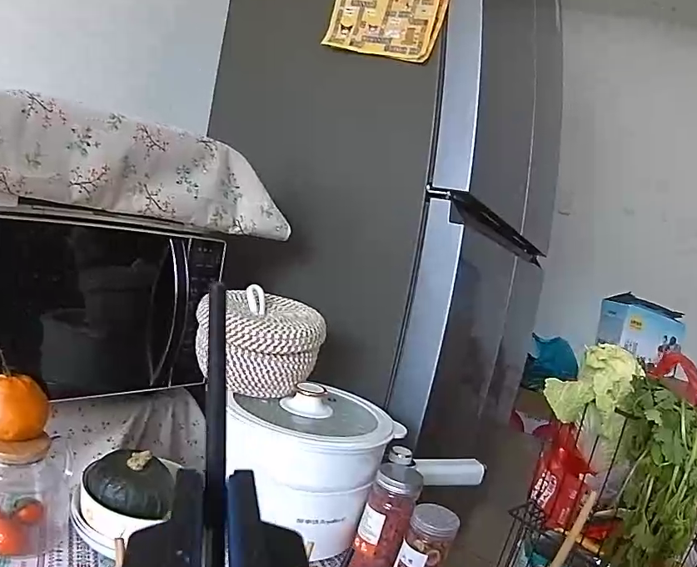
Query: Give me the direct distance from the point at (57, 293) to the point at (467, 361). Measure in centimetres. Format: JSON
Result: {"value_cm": 71.4}
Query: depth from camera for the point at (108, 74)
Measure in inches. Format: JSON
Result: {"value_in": 34.5}
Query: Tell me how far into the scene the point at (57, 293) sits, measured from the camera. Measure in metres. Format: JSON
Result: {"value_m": 0.561}
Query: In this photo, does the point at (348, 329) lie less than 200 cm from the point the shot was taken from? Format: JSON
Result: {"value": true}
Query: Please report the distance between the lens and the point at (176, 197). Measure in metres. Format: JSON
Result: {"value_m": 0.674}
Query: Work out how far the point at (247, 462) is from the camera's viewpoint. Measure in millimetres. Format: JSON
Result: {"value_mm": 542}
